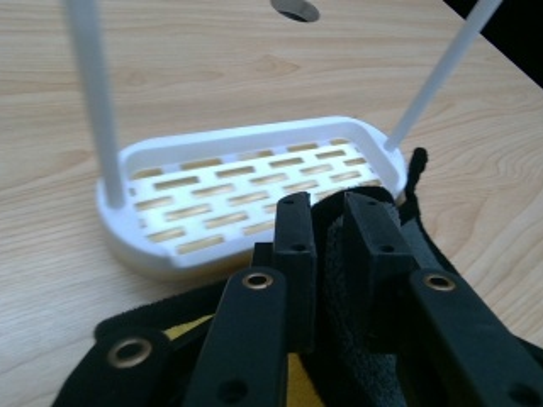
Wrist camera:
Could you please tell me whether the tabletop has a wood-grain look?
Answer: Yes, it does.
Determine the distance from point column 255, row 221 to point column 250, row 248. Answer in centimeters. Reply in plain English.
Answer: The vector from point column 255, row 221 to point column 250, row 248 has a length of 1.7 cm.
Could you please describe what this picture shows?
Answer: A dark gripper is holding or touching a dark cloth-like item with a black edge and a patch of yellow, beside a white slotted tray with upright side arms on a light wood-grain surface.
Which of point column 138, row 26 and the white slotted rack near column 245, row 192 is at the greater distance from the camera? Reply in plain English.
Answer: When point column 138, row 26 and the white slotted rack near column 245, row 192 are compared by camera distance, the farther is point column 138, row 26.
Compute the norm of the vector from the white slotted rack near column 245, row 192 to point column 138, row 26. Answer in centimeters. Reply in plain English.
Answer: Straight-line distance, the white slotted rack near column 245, row 192 to point column 138, row 26: 17.1 cm.
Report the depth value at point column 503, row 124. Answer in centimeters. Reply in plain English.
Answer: Point column 503, row 124 has a depth from the camera of 32.6 cm.
